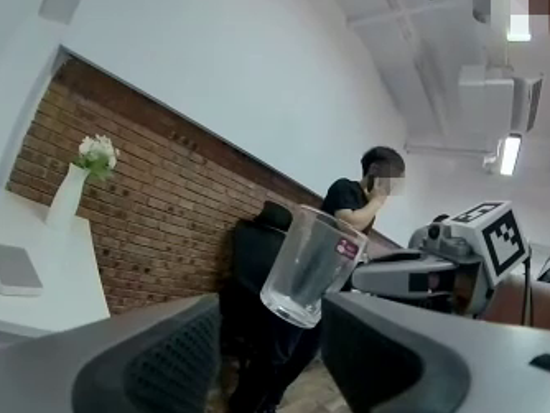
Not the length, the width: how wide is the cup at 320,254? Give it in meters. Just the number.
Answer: 0.063
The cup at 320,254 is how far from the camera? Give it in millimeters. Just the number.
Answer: 200
